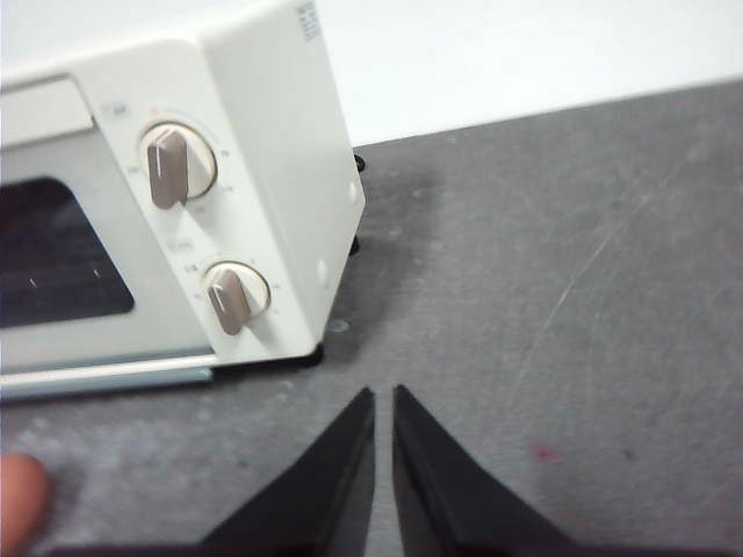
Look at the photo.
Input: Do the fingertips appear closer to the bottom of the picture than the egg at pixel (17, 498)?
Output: No.
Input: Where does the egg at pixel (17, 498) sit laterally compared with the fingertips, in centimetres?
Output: 18.4 cm left, more or less.
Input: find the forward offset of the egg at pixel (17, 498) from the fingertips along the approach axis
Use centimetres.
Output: Still 10.2 cm.
